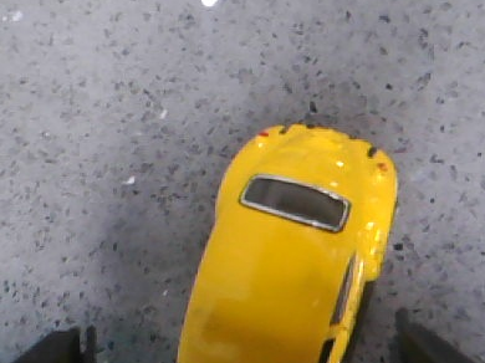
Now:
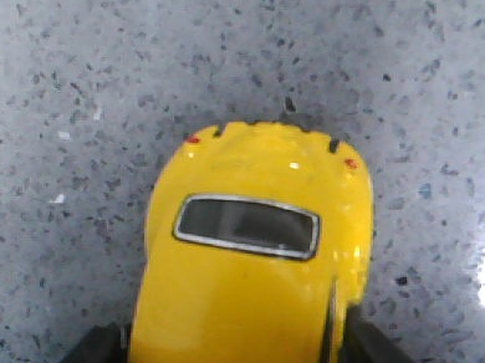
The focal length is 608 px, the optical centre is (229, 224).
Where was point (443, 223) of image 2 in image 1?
[431, 200]
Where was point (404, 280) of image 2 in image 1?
[400, 246]
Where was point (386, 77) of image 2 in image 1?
[388, 86]
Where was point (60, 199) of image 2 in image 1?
[131, 180]
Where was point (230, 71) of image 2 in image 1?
[267, 81]
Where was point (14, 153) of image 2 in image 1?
[97, 144]
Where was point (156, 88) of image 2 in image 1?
[209, 94]
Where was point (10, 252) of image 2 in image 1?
[91, 222]
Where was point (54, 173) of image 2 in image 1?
[127, 160]
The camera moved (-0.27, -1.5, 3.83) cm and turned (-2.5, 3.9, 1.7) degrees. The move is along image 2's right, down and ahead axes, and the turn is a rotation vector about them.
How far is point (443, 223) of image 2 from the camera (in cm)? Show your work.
In image 1: (431, 200)
Lens distortion: small
Corrected for the turn = (431, 200) rotated by (2.5, -3.9, -1.7) degrees = (385, 169)
Disparity in x = 385 − 443 = -58 px
Pixels from centre = 385 − 229 = 156 px
Depth = (focal length × move right − pixels from centre × move ahead) / disparity = (608 × (-0.27) − 156 × 3.83) / (-58) = (-164.16 − 597.48) / (-58) = -761.64 / (-58) = 13.1 cm
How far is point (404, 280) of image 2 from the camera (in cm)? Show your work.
In image 1: (400, 246)
Lens distortion: small
Corrected for the turn = (400, 246) rotated by (2.5, -3.9, -1.7) degrees = (356, 215)
Disparity in y = 215 − 280 = -65 px
Pixels from centre = 215 − 224 = -9 px
Depth = (focal length × move down − pixels from centre × move ahead) / disparity = (608 × (-1.5) − (-9) × 3.83) / (-65) = (-912 − (-34.47)) / (-65) = -877.53 / (-65) = 13.5 cm
